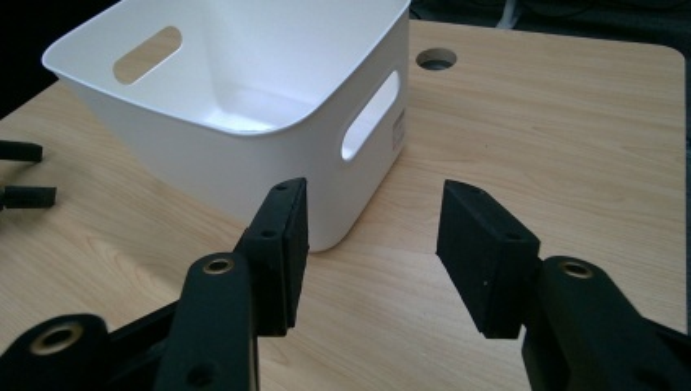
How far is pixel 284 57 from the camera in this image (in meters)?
0.385

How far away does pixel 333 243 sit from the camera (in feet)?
0.939

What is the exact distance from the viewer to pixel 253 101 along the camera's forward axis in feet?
1.412

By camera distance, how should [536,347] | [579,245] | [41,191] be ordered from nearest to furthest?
[536,347] < [579,245] < [41,191]

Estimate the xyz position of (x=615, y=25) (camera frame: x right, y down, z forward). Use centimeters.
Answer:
(111.0, -69.9, 144.4)

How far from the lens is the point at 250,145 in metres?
0.190

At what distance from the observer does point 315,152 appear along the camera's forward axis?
0.667ft

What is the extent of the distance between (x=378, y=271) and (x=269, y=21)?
0.886 feet

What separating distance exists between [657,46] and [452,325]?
40.2cm

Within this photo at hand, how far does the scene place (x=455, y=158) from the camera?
0.341 metres

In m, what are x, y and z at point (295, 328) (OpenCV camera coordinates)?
(-0.037, 0.101, 0.267)

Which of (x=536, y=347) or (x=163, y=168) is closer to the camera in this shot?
(x=536, y=347)

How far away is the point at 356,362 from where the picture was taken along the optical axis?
0.246 metres

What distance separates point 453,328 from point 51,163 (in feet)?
1.618

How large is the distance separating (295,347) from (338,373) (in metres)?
0.036

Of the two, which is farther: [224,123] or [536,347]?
[224,123]

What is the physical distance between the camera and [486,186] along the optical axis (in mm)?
317
